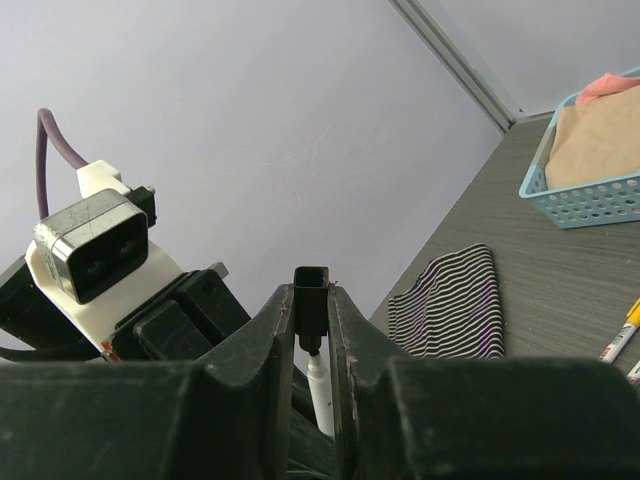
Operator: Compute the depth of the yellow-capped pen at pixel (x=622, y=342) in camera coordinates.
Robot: 38.9 centimeters
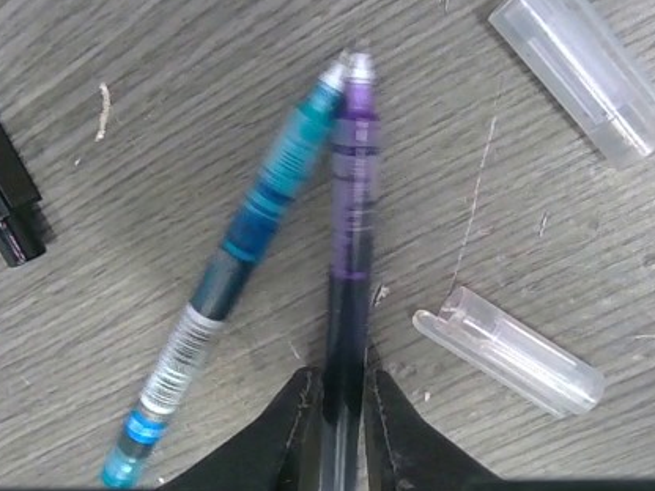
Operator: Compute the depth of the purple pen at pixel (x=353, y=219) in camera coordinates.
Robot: 13.2 centimeters
